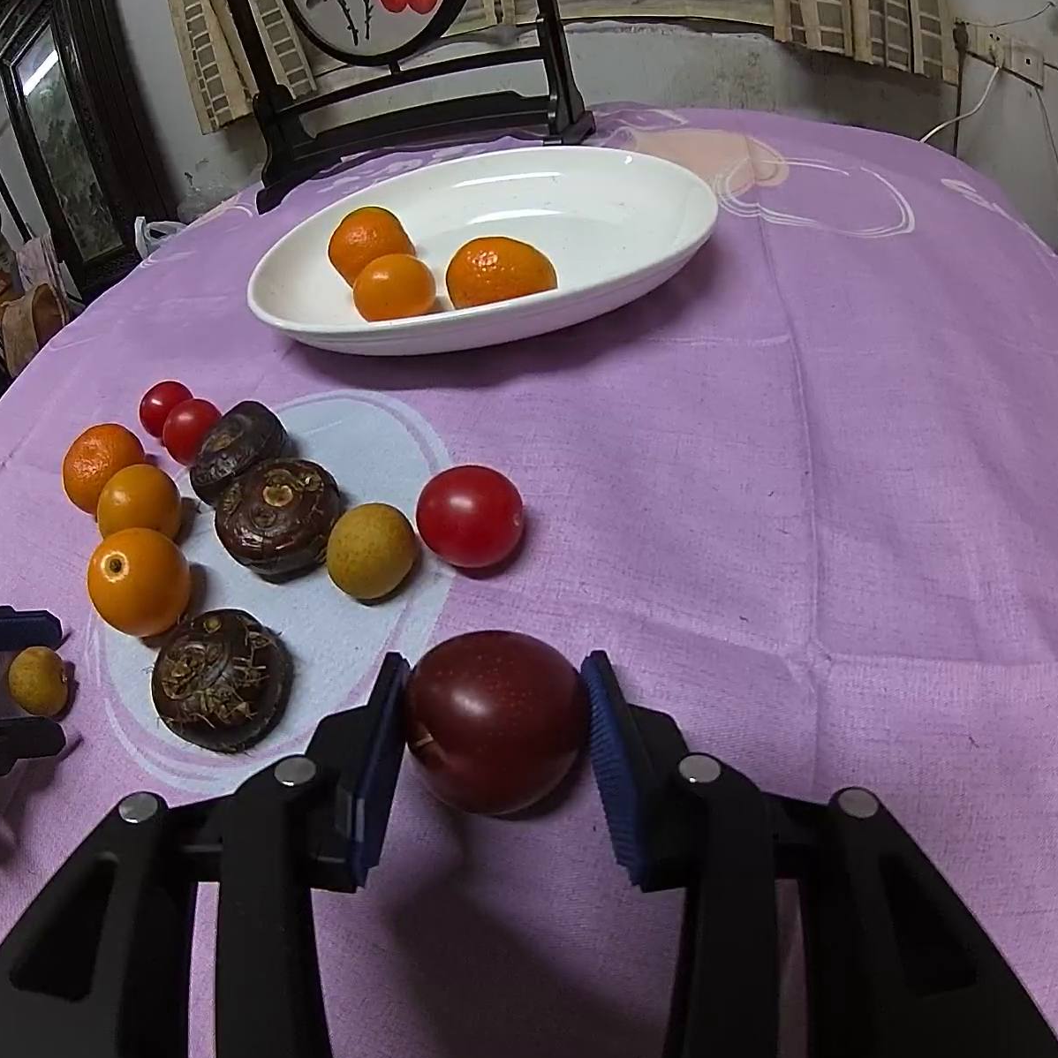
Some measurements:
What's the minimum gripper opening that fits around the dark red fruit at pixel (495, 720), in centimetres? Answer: Roughly 3.6 cm
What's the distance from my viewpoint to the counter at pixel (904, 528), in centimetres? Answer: Roughly 12.9 cm
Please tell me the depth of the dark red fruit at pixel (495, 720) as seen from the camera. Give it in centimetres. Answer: Roughly 9.3 cm
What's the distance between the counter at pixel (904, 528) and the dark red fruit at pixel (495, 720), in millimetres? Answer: Roughly 131 mm
